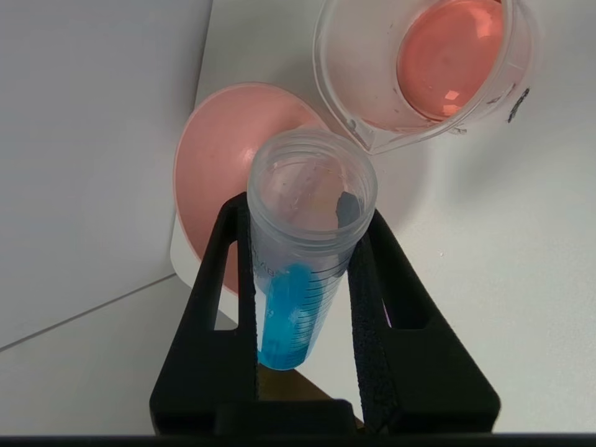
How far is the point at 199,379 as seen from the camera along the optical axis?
6.9 cm

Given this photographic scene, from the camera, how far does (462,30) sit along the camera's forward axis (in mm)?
243

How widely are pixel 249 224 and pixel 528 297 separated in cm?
22.5

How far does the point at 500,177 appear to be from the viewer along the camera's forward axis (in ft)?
0.844

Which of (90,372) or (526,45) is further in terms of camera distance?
(90,372)

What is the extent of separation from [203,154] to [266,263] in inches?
8.34

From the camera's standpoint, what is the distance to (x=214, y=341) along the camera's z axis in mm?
76

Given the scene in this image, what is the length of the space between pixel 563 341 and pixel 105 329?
0.402 meters

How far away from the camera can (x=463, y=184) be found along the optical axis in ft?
0.885

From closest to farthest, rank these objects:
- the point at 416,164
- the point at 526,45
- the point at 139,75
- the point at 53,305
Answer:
the point at 526,45 → the point at 416,164 → the point at 139,75 → the point at 53,305

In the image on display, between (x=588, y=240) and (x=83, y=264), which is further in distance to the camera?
(x=83, y=264)

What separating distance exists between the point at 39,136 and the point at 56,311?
168mm

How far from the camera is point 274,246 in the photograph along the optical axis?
0.107 metres

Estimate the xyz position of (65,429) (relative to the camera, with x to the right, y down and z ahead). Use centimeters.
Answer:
(-26.6, 23.6, 43.6)

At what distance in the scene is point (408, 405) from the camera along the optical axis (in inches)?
2.59

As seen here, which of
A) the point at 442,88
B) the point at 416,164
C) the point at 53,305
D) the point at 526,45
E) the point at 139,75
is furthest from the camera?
the point at 53,305

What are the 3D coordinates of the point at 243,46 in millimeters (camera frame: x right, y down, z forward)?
(-46, -147, 329)

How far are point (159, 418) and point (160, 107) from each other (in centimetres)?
32.3

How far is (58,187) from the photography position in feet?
0.958

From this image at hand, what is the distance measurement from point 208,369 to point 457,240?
0.799 feet

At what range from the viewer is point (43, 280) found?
319 mm

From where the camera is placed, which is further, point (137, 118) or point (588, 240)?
point (137, 118)

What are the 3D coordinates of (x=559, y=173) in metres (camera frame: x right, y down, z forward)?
(0.149, -0.029, 0.241)
